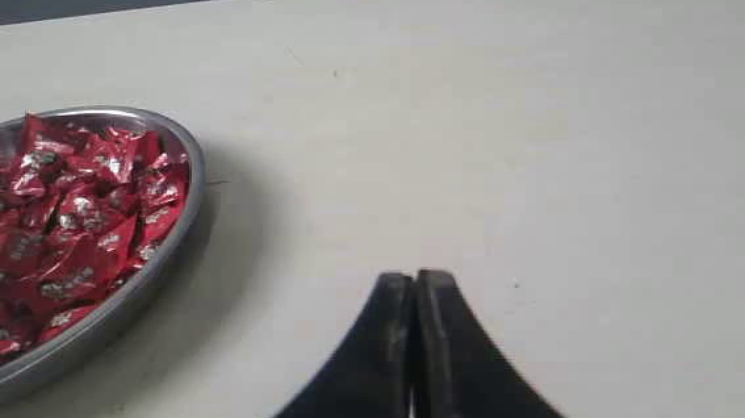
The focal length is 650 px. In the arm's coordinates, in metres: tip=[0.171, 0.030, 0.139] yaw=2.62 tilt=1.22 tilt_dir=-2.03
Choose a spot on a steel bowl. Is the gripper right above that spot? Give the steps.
Steel bowl: pixel (175, 238)
Where the gripper would land: below the picture
Gap right in the picture ≈ -0.143 m
Gap up in the picture ≈ 0.151 m
Picture right, in the arm's axes = (cos(yaw), sin(yaw)) = (cos(2.62), sin(2.62)) = (-0.867, 0.498)
Picture up, in the arm's axes = (-sin(yaw), cos(yaw)) = (-0.498, -0.867)
Move = gap right * picture right + gap up * picture up = -0.143 * (-0.867, 0.498) + 0.151 * (-0.498, -0.867) = (0.049, -0.202) m
Target = tip + move = (0.171, 0.030) + (0.049, -0.202) = (0.220, -0.172) m
Length of the move = sqrt(0.049^2 + (-0.202)^2) = 0.208 m
Lined up (within 0.02 m)? 0.208 >= 0.02, so no
